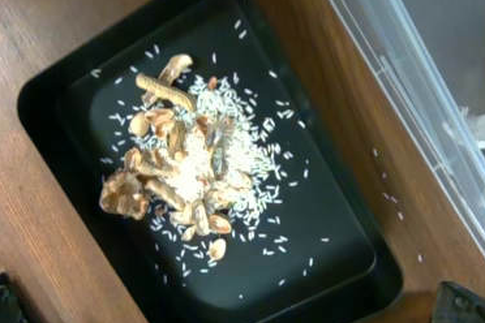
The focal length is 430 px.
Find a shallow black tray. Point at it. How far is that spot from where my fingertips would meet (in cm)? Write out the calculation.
Where the fingertips would meet: at (224, 306), depth ≈ 9.5 cm
Shallow black tray: at (230, 317), depth ≈ 36.4 cm
Forward = object depth - fingertip depth = 36.4 - 9.5 = 26.9 cm
Right of the fingertips ≈ 0.2 cm
Down from the fingertips ≈ 10.4 cm
Distance = √(forward² + right² + down²) = √(26.9² + 0.2² + 10.4²) = 28.8 cm
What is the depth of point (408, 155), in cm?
32.4
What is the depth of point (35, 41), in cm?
33.6
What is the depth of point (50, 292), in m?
0.377
